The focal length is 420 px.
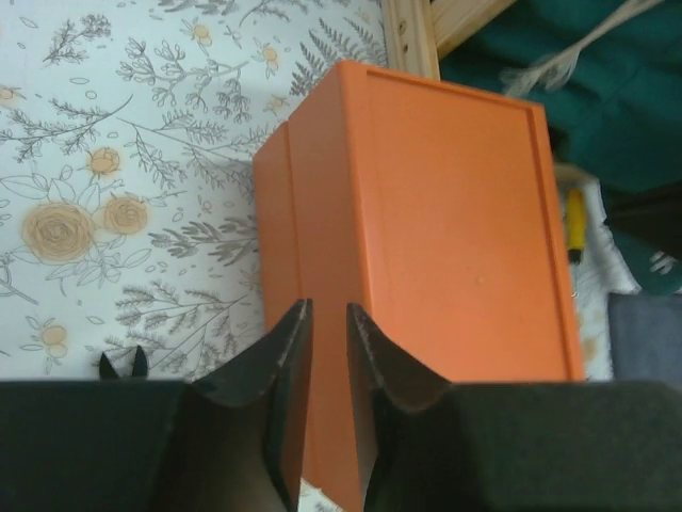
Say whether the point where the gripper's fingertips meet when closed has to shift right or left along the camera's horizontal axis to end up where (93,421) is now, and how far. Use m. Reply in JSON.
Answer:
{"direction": "left", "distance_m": 0.017}

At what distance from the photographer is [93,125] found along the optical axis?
284mm

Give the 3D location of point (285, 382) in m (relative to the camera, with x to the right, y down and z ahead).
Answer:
(-0.009, 0.024, 0.081)

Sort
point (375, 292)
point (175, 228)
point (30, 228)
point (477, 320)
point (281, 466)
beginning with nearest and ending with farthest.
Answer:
point (281, 466) → point (375, 292) → point (477, 320) → point (30, 228) → point (175, 228)

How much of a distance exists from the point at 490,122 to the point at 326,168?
114 millimetres

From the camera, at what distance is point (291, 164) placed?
26.3 centimetres

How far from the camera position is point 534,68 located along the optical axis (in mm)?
368

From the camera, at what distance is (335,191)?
21.6 centimetres

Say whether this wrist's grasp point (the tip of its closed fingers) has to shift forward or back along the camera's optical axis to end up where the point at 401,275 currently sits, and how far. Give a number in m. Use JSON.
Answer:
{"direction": "forward", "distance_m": 0.061}

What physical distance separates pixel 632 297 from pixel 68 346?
652mm

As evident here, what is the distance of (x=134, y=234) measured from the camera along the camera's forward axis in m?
0.287

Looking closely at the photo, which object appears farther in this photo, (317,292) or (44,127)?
(44,127)

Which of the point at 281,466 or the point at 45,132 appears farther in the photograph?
the point at 45,132

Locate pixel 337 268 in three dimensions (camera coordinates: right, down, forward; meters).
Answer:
(0.002, 0.004, 0.217)

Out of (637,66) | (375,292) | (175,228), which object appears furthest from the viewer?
(637,66)

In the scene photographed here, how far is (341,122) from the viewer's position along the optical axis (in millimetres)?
207

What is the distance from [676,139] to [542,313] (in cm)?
23.5

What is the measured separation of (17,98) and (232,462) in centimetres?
31.7

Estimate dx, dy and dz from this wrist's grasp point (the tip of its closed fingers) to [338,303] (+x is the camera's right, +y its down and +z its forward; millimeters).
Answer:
(4, 5, 68)

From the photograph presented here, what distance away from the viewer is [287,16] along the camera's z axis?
372 mm

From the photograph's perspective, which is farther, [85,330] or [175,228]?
[175,228]

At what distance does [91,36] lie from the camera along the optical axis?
0.955 feet

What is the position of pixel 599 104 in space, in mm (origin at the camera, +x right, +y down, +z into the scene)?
(238, -139, 369)

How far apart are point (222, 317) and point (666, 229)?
319mm

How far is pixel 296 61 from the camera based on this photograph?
0.370 metres

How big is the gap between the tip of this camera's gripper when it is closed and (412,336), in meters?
0.075

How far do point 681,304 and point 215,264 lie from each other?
0.675 metres
